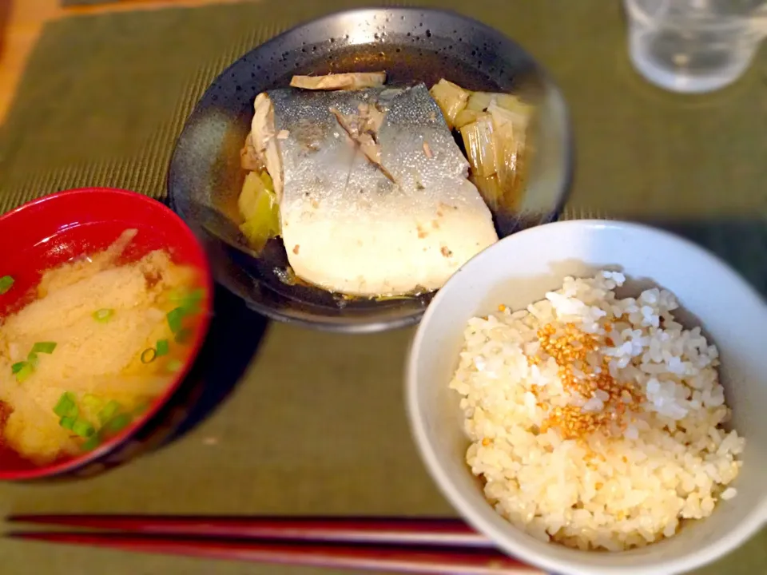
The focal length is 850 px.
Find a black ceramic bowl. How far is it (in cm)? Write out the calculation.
Pixel: (353, 53)
Opposite edges: (184, 219), (538, 65)
Size in pixels = sqrt((538 - 184)^2 + (219 - 65)^2) = 386 px
Physical size: about 17.3 cm
Distance from the camera = focal length * physical size / size in pixels = 850 * 17.3 / 386 = 38.1 cm
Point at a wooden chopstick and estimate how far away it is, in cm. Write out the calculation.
Pixel: (278, 527)
Opposite edges: (10, 519), (490, 543)
Size in pixels = sqrt((490 - 10)^2 + (543 - 519)^2) = 481 px
Physical size: about 16.4 cm
Distance from the camera = focal length * physical size / size in pixels = 850 * 16.4 / 481 = 29.0 cm
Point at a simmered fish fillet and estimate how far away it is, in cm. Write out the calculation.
Pixel: (371, 189)
Opposite edges: (258, 96), (459, 266)
Size in pixels = sqrt((459 - 258)^2 + (266 - 96)^2) = 263 px
Physical size: about 11.0 cm
Distance from the camera = focal length * physical size / size in pixels = 850 * 11.0 / 263 = 35.6 cm
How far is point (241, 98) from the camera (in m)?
0.39
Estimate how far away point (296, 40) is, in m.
0.41
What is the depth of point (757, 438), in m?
0.27
